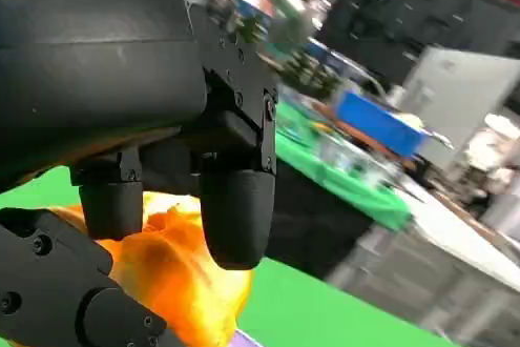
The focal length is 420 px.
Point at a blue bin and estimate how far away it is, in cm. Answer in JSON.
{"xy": [357, 111], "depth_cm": 108.2}
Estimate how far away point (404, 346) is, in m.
0.566
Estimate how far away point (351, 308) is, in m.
0.588
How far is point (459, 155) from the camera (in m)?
1.219
